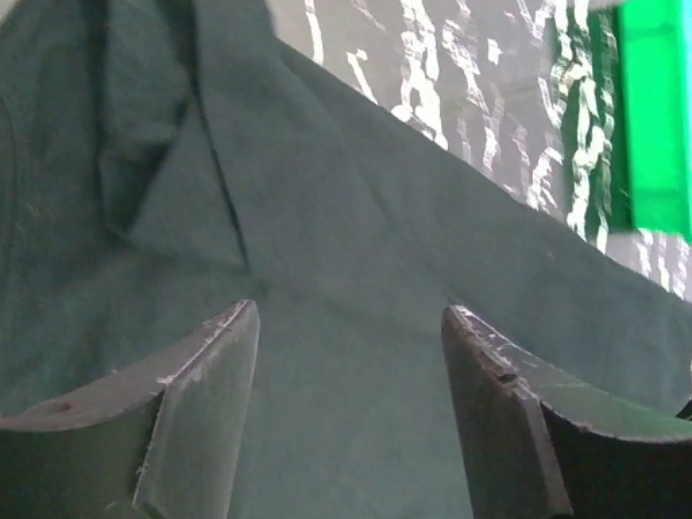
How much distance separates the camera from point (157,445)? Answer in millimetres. 78
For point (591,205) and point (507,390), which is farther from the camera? point (591,205)
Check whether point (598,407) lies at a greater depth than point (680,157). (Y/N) N
